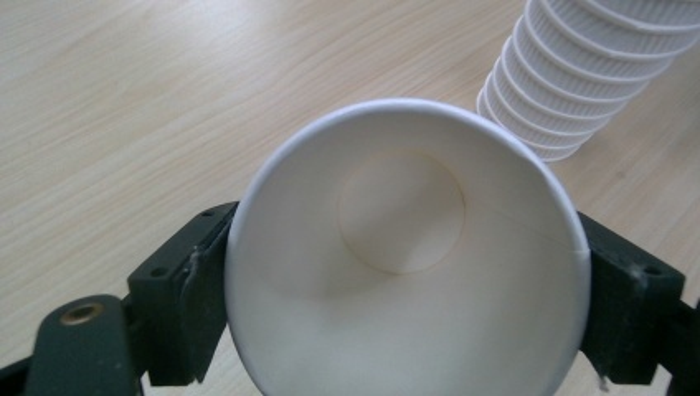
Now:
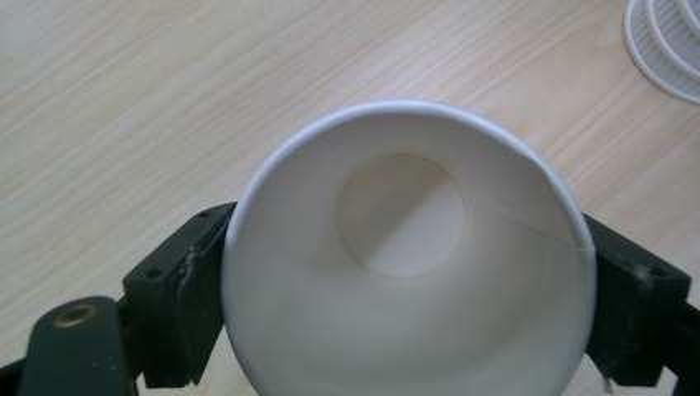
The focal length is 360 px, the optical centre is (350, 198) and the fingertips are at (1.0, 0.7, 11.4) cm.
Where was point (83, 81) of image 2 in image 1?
[58, 141]
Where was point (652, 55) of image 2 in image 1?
[507, 120]
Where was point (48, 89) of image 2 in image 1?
[24, 147]
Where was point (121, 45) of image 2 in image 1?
[96, 116]
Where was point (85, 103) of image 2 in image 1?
[56, 158]
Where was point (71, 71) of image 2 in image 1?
[49, 134]
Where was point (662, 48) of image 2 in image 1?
[513, 115]
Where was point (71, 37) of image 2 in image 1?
[54, 109]
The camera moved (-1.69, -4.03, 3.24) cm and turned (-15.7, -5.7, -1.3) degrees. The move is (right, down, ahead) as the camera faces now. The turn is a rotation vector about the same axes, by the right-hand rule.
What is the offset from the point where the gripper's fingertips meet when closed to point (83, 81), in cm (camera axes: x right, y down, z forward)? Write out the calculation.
In image 1: (58, 141)
Lens distortion: small
Without the rotation = (58, 141) rotated by (15.7, 5.7, 1.3) degrees = (94, 34)
Parallax in y = 34 - 81 = -47 px
Pixels from centre = 34 - 198 = -164 px
Depth = (focal length * move down - pixels from centre * move ahead) / parallax = (360 * (-4.03) - (-164) * 3.24) / (-47) = (-1450.8 - (-531.36)) / (-47) = -919.44 / (-47) = 19.6 cm
Right of the camera ≈ -14.7 cm
Down from the camera ≈ -6.4 cm
Offset = (right, down, depth) - fingertips = (-14.7, -6.4, 19.6) - (1.0, 0.7, 11.4) = (-15.7, -7.1, 8.2) cm
If I closed now, would that point be between the fingertips? no
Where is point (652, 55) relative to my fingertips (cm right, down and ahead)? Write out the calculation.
In image 1: (507, 120)
Lens distortion: small
Without the rotation = (507, 120) rotated by (15.7, 5.7, 1.3) degrees = (575, 4)
Parallax in x = 575 - 652 = -77 px
Pixels from centre = 575 - 350 = 225 px
Depth = (focal length * move right - pixels from centre * move ahead) / parallax = (360 * (-1.69) - 225 * 3.24) / (-77) = (-608.4 - 729) / (-77) = -1337.4 / (-77) = 17.4 cm
Right of the camera ≈ 14.8 cm
Down from the camera ≈ -7.0 cm
Offset = (right, down, depth) - fingertips = (14.8, -7.0, 17.4) - (1.0, 0.7, 11.4) = (13.8, -7.7, 6.0) cm
If I closed now, would that point be between the fingertips? no
